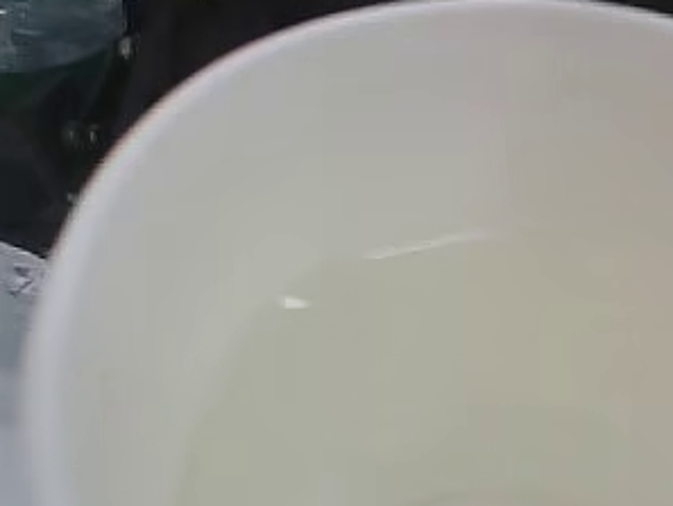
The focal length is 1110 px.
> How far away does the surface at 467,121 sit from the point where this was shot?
Its depth is about 112 mm.
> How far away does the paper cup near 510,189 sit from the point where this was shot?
Its depth is about 115 mm.
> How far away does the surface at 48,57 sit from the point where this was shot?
Its depth is about 290 mm.
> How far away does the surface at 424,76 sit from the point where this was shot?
Its depth is about 108 mm.
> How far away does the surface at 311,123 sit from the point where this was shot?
Its depth is about 106 mm.
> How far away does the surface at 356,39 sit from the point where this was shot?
Its depth is about 104 mm.
